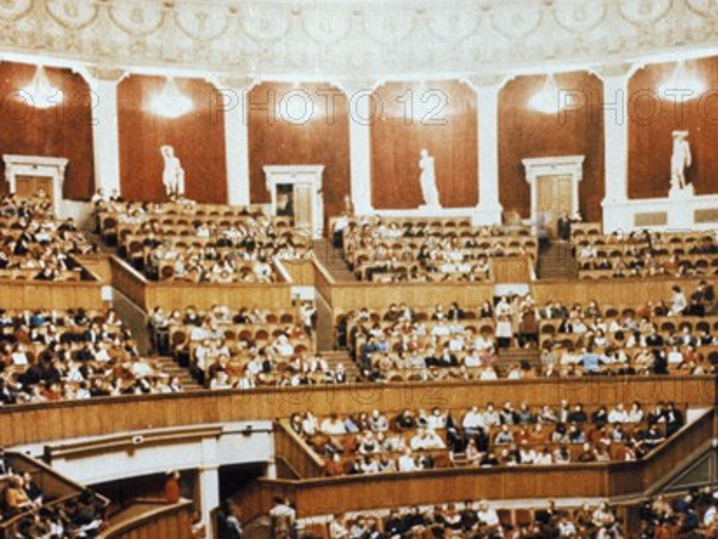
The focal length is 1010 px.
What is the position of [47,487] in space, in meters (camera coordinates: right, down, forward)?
(-2.57, 1.80, 8.38)

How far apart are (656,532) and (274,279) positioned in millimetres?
5935

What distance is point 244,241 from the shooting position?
45.5ft

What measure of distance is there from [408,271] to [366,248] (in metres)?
0.92

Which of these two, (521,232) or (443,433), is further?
(521,232)

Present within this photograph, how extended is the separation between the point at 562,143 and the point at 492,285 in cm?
387

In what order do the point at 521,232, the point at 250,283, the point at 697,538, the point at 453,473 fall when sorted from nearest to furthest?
the point at 697,538, the point at 453,473, the point at 250,283, the point at 521,232

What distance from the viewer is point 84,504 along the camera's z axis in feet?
26.0

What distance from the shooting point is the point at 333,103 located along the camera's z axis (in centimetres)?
1663

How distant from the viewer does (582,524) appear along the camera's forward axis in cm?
972

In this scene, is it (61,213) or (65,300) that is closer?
(65,300)

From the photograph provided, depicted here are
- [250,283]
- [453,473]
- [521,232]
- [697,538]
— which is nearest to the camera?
[697,538]

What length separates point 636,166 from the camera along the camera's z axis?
15724 mm

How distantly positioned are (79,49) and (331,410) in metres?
7.34

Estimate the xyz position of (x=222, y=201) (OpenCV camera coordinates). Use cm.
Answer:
(-220, -109, 1631)

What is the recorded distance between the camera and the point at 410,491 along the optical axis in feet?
34.4

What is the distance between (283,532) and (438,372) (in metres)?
3.40

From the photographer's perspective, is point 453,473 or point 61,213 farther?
point 61,213

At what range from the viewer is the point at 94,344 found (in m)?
10.8

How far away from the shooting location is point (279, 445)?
37.0 feet

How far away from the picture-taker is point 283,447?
11.2 meters

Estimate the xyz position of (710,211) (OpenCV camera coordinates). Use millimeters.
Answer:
(5281, -865, 15086)

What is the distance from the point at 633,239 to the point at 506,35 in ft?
13.4
